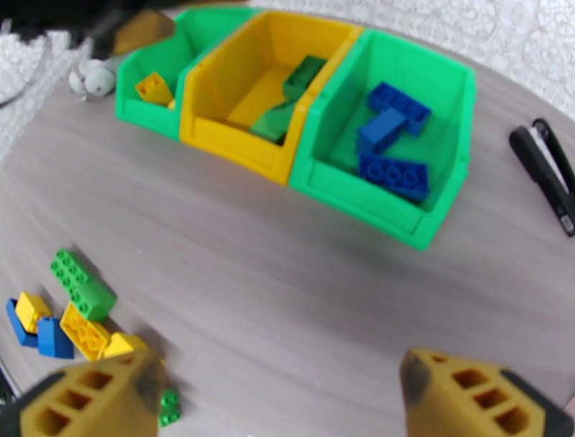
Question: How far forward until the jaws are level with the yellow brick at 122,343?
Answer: 3.0 inches

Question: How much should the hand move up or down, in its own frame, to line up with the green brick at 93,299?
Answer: 3.3 inches down

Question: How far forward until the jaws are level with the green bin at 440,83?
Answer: 8.9 inches

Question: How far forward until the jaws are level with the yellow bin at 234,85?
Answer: 10.7 inches

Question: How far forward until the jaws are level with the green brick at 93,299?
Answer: 4.4 inches

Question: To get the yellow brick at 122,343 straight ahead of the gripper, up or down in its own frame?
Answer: down

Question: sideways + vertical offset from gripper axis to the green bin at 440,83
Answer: 6.0 inches right, 3.7 inches up

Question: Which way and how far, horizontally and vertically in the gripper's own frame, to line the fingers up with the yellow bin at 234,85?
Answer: 2.2 inches left, 3.0 inches up

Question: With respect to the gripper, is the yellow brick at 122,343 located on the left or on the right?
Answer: left

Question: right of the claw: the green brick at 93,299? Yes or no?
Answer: no

